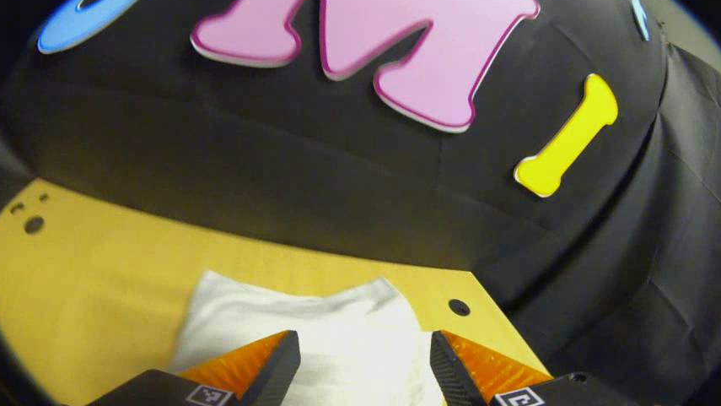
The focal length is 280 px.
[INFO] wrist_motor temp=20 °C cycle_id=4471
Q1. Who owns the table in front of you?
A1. I can't tell from the photo who owns the table.

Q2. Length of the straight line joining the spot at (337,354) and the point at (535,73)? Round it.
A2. About 0.50 m.

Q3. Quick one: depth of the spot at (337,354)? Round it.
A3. About 0.29 m.

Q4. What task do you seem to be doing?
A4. Probably picking up or folding a white cloth.

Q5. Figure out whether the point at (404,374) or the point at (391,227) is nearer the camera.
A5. The point at (404,374).

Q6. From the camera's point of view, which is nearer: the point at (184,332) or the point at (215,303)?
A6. The point at (184,332).

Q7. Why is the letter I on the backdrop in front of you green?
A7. It isn't green; it's yellow.

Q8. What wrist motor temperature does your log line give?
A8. 20 °C.

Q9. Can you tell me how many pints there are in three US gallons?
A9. There are 24 US pints in three US gallons.

